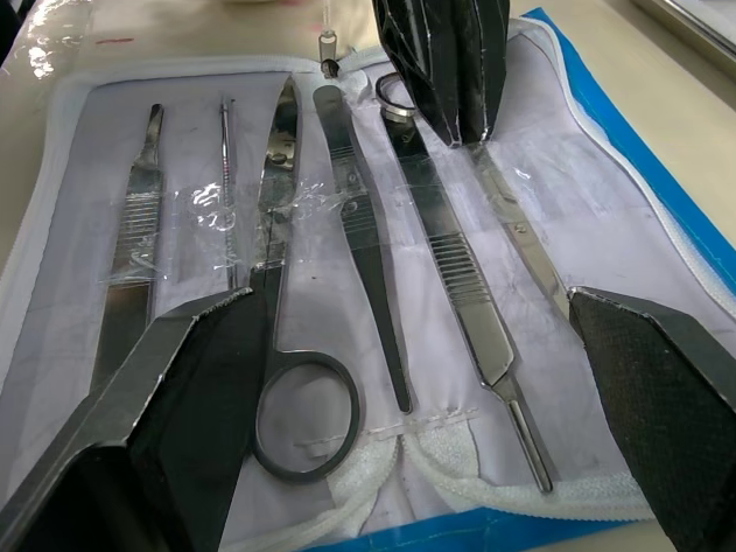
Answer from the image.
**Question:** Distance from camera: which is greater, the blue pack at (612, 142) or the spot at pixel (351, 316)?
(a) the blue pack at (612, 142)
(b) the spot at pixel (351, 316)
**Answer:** (a) the blue pack at (612, 142)

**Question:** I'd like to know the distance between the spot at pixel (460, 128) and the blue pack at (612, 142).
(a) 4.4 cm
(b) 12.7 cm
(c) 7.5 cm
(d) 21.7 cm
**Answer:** (a) 4.4 cm

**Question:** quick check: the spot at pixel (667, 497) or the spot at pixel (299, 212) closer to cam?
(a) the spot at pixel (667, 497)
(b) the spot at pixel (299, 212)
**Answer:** (a) the spot at pixel (667, 497)

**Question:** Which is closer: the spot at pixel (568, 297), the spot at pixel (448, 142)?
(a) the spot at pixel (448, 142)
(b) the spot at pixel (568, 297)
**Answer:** (b) the spot at pixel (568, 297)

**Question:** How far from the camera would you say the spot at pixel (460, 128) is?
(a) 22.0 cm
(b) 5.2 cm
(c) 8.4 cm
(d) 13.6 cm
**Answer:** (d) 13.6 cm

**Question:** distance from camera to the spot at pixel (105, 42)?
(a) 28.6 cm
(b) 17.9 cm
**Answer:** (b) 17.9 cm

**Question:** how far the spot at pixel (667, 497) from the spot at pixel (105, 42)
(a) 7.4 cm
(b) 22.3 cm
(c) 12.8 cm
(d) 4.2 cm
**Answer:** (b) 22.3 cm

